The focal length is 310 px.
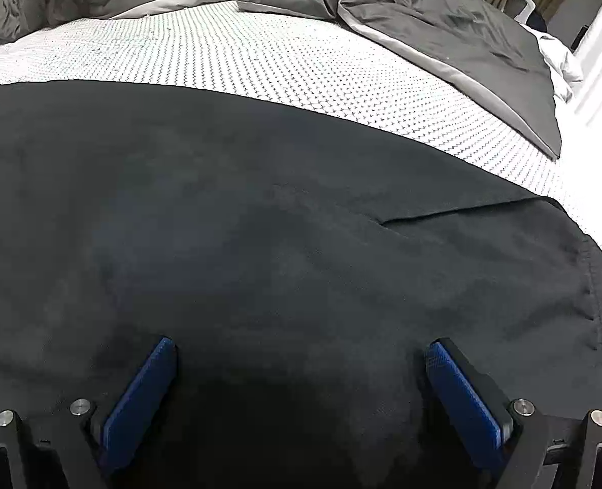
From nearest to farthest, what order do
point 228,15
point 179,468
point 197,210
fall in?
point 179,468
point 197,210
point 228,15

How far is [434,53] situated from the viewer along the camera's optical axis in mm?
427

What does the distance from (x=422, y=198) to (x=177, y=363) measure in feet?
0.533

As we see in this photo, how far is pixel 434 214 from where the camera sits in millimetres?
177

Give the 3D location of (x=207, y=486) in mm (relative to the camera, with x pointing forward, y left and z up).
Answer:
(83, 33, -86)

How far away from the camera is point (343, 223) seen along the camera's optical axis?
16.5 cm

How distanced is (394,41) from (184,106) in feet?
1.394

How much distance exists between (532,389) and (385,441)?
0.088 meters

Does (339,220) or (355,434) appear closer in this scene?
(355,434)

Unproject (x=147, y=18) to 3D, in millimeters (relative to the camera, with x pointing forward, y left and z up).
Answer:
(435, 296, 443)

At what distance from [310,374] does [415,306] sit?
0.196ft

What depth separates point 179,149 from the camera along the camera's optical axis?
0.184m

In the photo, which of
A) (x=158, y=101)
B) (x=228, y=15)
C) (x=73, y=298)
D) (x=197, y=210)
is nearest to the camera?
(x=73, y=298)

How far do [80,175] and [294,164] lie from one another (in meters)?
0.138

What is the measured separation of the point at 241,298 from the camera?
13.6 centimetres

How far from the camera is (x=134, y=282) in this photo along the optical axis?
0.132 meters

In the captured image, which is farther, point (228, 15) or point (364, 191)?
point (228, 15)

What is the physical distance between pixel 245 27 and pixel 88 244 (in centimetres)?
44.8

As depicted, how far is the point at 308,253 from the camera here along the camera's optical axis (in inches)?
6.02

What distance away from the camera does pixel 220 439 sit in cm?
9.7

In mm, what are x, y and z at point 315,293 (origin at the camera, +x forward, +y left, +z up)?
(140, -7, -22)

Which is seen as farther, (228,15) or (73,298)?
(228,15)

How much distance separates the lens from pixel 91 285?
0.417 ft
